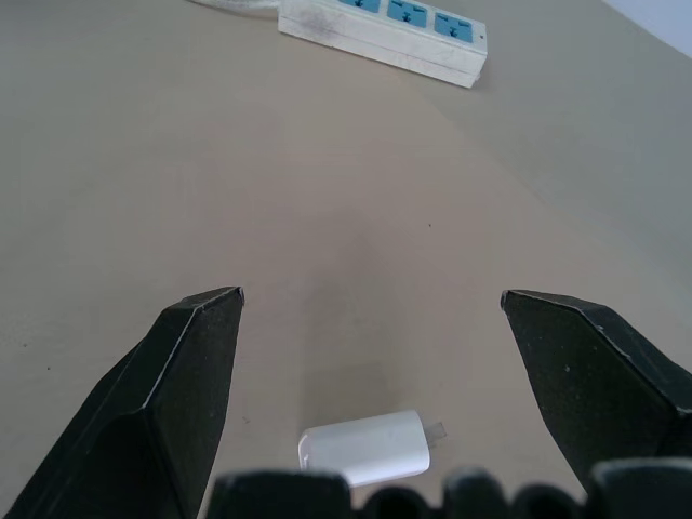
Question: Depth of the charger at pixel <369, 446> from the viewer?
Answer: around 6.9 inches

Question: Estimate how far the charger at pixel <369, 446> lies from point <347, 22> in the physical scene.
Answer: around 12.3 inches

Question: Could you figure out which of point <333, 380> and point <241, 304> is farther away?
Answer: point <333, 380>

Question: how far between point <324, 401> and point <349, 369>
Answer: around 0.8 inches

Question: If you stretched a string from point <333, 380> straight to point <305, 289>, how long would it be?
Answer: around 2.1 inches

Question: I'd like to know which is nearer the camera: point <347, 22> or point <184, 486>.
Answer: point <184, 486>

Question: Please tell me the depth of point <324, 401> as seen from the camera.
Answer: around 8.0 inches

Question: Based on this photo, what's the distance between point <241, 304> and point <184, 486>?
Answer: around 1.9 inches

